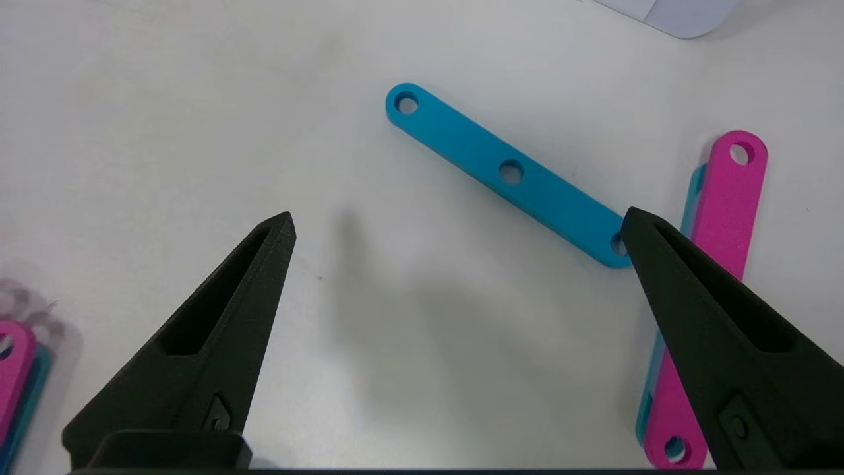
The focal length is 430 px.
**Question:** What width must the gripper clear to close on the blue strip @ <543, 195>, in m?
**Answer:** 0.018 m

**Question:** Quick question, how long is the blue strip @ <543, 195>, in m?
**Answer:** 0.107 m

